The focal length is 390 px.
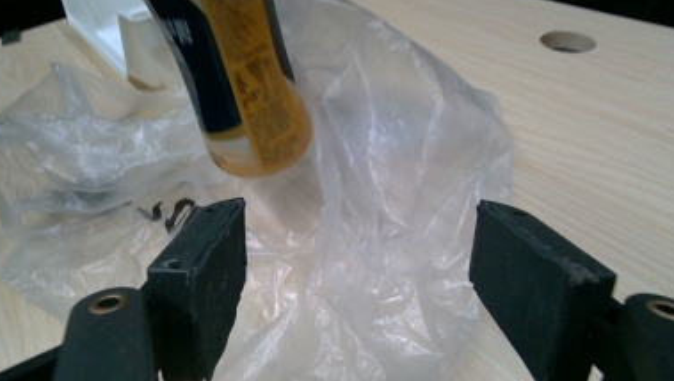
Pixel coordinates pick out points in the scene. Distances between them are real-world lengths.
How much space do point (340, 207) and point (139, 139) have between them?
5.07 inches

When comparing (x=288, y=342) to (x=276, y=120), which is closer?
(x=288, y=342)

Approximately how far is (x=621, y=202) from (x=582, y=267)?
21.9 centimetres

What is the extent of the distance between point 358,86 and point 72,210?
19.8cm

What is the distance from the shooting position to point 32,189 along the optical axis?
22.9 cm

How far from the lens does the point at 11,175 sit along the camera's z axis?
0.221 m

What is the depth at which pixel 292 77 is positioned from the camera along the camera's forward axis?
0.191m

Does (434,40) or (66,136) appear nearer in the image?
(66,136)

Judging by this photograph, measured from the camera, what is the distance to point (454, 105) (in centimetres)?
21.5

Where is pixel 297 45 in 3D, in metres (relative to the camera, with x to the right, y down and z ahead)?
(-0.024, -0.088, 0.235)

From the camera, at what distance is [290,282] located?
21.3 cm

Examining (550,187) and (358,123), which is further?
(550,187)

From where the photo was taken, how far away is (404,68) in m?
0.215

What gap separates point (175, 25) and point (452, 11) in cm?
39.6

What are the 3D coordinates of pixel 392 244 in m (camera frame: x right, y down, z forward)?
(0.031, 0.031, 0.219)

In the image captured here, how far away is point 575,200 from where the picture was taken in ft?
0.809

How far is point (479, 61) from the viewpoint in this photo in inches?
14.83

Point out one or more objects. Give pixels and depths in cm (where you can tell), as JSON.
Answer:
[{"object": "bottle", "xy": [242, 81], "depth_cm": 16.9}, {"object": "crumpled clear plastic bag", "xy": [372, 203]}]
